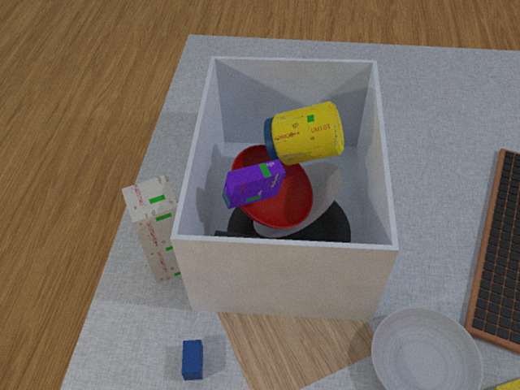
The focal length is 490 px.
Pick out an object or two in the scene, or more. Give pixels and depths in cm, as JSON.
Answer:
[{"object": "jar", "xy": [304, 134], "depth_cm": 77.8}, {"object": "block", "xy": [192, 360], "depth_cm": 73.6}]

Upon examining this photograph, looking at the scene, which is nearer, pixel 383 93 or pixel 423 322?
pixel 423 322

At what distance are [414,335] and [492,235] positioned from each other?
0.251 m

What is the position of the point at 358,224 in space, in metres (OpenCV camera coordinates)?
(0.186, 0.056, 0.918)

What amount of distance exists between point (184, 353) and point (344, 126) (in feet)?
1.780

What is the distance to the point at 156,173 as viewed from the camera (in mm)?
1014

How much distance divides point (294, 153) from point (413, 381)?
395 millimetres

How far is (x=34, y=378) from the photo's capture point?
149.9 cm

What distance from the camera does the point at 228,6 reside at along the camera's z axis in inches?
108.89

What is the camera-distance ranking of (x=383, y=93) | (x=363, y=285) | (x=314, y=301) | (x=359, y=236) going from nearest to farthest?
(x=363, y=285), (x=314, y=301), (x=359, y=236), (x=383, y=93)

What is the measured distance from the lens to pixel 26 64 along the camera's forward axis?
248.0cm

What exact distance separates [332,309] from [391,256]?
0.182m

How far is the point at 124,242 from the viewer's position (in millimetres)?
910

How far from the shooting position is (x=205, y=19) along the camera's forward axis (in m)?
2.690

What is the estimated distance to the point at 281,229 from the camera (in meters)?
0.849

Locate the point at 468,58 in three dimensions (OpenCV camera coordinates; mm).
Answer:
(524, -344, 1226)

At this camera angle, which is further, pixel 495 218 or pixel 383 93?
pixel 383 93

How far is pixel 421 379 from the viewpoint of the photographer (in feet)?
2.424
